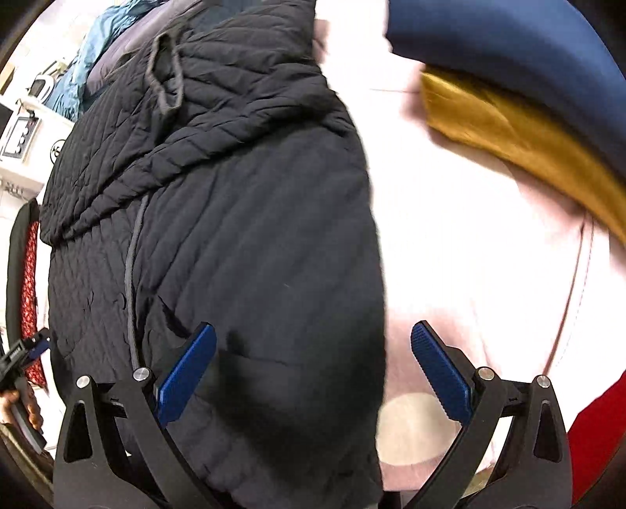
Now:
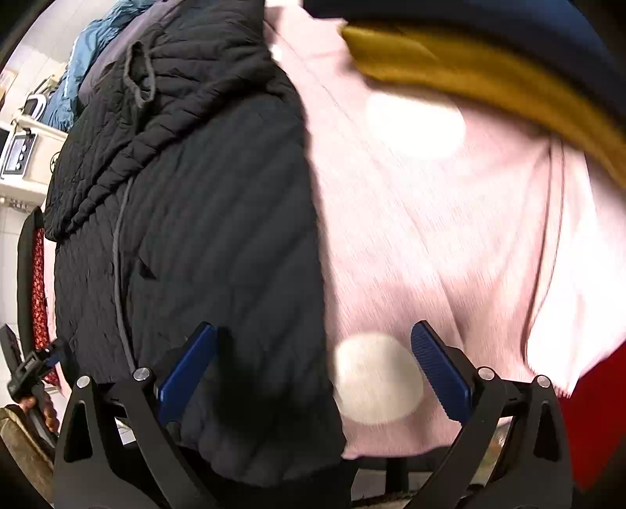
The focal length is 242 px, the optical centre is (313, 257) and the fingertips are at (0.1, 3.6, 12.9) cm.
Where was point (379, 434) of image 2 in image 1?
[409, 474]
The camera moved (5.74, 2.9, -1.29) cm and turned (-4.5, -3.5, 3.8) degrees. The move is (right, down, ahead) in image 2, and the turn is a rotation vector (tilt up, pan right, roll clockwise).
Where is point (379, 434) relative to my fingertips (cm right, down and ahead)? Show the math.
In image 1: (409, 474)
Lens distortion: too large to triangulate
Depth ≈ 14.3 cm
Right of the camera ≈ 5.0 cm
Down from the camera ≈ 13.6 cm
From the fingertips = (right, down, depth) - fingertips = (5.0, 13.6, 14.3) - (0.1, 3.6, 12.9) = (4.9, 10.0, 1.4) cm
Between the fingers? no
